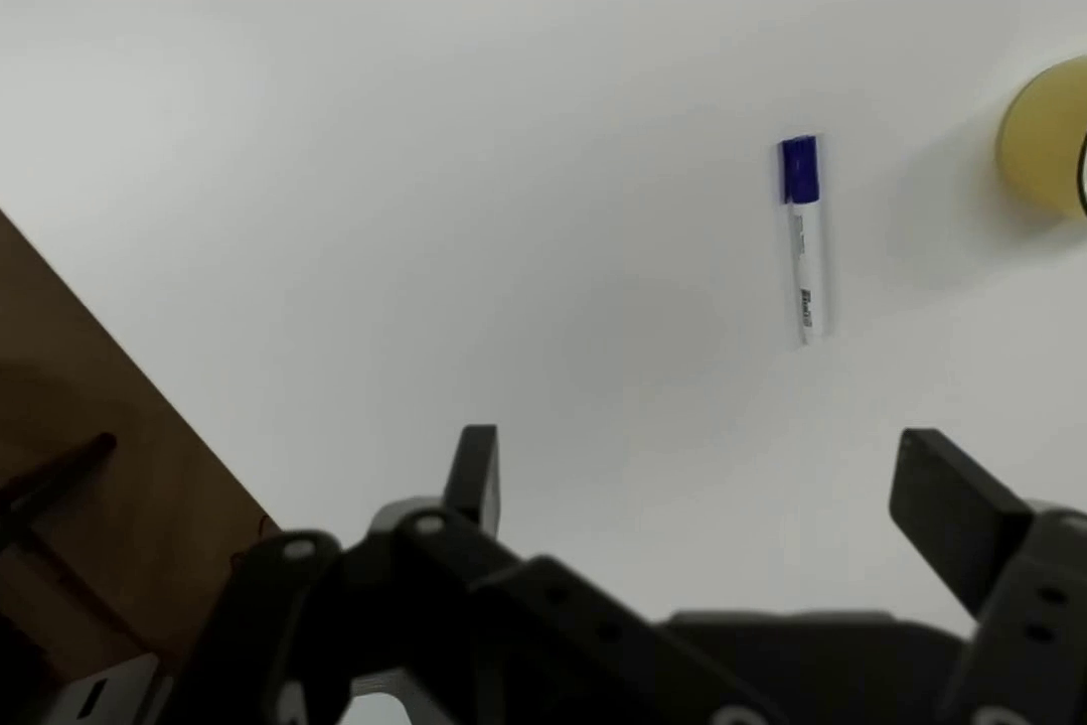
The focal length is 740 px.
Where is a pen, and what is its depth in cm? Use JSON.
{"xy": [805, 240], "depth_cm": 45.3}
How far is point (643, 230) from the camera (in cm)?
46.2
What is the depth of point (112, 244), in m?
0.46
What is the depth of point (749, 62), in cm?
42.2
